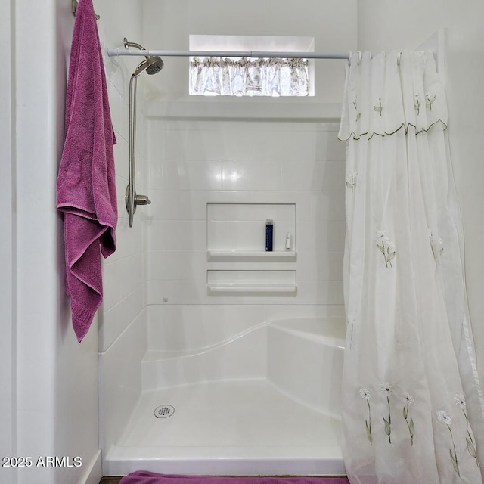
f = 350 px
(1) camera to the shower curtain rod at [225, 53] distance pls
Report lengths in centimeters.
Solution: 149.2 centimeters from the camera.
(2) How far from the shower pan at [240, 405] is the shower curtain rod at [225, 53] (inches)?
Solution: Straight line: 66.3 inches.
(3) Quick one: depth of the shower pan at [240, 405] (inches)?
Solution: Estimated at 71.9 inches.
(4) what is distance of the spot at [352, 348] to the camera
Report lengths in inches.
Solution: Maybe 55.8 inches.
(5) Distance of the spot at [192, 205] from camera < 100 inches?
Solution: yes
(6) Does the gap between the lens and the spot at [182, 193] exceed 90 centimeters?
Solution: yes
